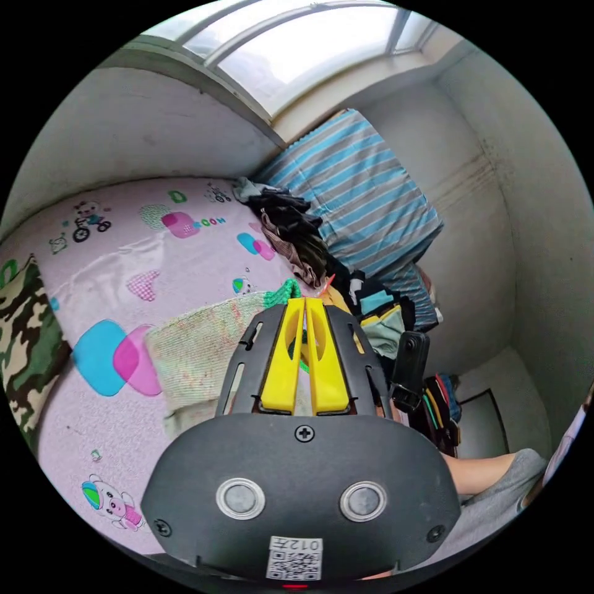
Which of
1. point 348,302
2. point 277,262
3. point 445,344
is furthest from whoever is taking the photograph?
point 445,344

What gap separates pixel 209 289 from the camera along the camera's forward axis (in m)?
0.534

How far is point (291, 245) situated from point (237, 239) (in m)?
0.320

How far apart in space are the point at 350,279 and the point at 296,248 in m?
0.525

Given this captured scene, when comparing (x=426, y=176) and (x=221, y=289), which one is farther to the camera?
(x=426, y=176)

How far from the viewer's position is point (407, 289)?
1427mm

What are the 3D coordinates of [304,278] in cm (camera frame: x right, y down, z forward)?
(2.3, -13.6, 99.6)

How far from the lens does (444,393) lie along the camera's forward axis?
171.4 centimetres

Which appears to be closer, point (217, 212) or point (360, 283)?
point (217, 212)

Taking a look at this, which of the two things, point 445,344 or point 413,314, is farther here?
point 445,344

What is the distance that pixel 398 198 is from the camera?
40.26 inches

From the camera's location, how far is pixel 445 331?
80.29 inches

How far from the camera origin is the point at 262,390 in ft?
0.218

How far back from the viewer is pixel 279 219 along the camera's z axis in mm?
928

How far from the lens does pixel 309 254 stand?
3.350 feet

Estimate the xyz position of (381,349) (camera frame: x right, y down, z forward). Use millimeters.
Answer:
(527, 307, 1033)

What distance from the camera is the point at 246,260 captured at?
2.443ft

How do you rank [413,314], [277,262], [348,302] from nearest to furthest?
[277,262] < [348,302] < [413,314]

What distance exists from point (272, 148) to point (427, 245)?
142.1 cm

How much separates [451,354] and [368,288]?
2.478 meters

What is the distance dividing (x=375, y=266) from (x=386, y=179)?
0.687 meters

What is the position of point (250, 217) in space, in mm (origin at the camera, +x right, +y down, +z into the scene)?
(-295, -506, 957)

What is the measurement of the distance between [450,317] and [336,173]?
7.813 feet
